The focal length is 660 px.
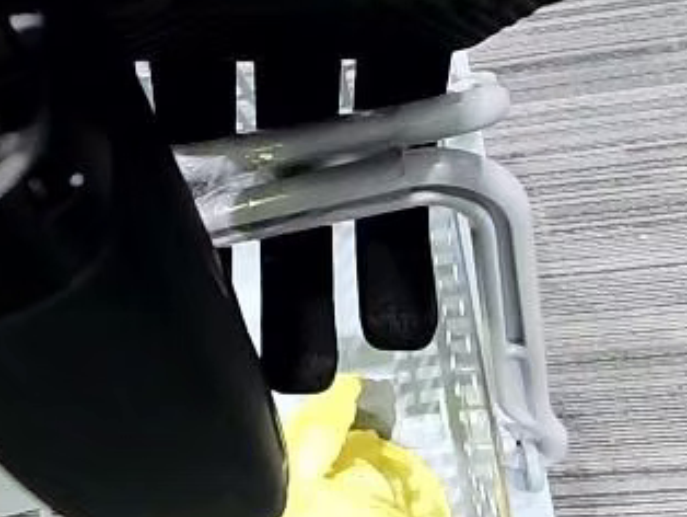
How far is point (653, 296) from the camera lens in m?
0.67

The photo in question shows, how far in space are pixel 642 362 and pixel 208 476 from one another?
624 millimetres

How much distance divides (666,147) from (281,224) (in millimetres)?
744

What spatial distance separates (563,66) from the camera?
0.81 metres

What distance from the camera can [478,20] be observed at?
0.07 meters

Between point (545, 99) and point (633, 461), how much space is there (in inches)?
15.56

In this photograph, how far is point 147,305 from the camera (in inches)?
2.52

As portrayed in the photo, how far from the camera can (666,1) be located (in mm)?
843

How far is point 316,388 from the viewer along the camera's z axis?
129mm

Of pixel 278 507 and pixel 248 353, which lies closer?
pixel 248 353

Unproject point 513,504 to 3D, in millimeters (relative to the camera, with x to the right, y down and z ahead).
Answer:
(53, 79, 220)

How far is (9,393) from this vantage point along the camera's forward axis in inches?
2.48

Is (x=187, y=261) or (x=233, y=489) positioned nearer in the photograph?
(x=187, y=261)

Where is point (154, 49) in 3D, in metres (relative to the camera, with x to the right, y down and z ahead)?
(-0.022, -0.024, 0.073)

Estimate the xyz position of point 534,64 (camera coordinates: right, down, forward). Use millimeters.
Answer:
(215, -224, 809)

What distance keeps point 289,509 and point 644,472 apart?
0.36 meters

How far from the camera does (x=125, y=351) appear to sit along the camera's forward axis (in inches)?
2.56

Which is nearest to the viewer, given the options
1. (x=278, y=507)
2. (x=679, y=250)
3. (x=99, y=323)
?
(x=99, y=323)

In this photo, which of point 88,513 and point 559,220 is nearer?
point 88,513

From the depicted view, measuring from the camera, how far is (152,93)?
10.5cm

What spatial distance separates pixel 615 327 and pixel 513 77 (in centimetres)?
31.4

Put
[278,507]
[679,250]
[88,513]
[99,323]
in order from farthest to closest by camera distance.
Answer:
1. [679,250]
2. [278,507]
3. [88,513]
4. [99,323]
